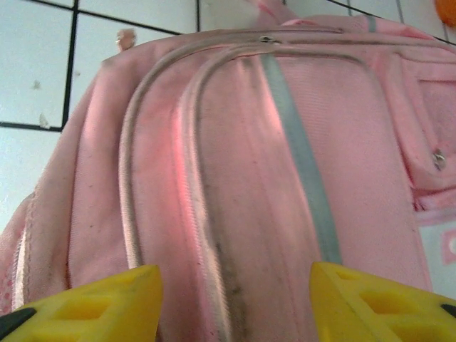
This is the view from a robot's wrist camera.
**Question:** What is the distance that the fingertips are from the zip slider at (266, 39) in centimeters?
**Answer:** 13.6cm

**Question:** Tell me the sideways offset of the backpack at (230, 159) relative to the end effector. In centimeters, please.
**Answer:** 0.1cm to the left

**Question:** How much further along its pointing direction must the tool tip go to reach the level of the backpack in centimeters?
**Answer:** 5.3cm

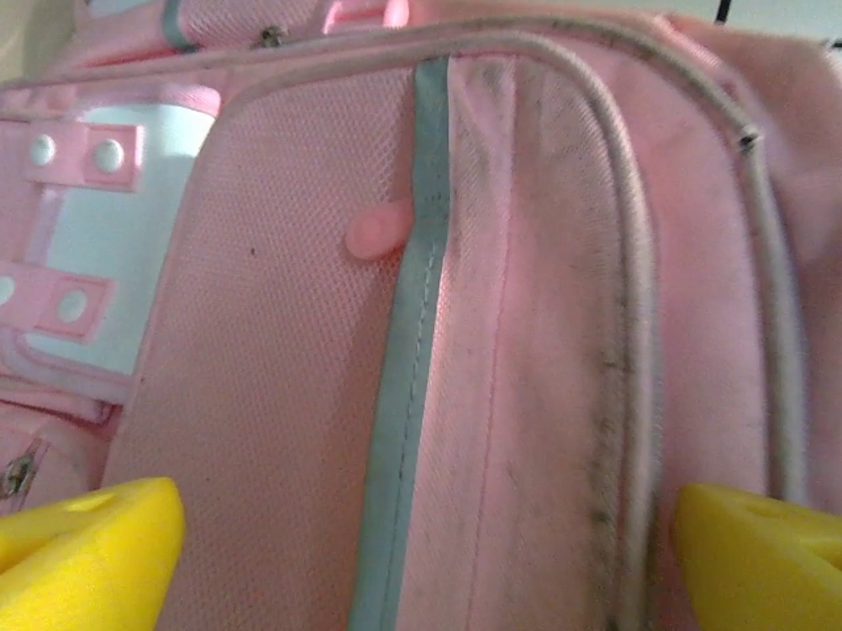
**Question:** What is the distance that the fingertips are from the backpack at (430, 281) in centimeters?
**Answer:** 4.6cm

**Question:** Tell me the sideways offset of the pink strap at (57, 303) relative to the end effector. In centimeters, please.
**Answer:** 13.0cm to the left

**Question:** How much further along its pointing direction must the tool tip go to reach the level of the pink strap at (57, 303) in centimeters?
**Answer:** 9.7cm

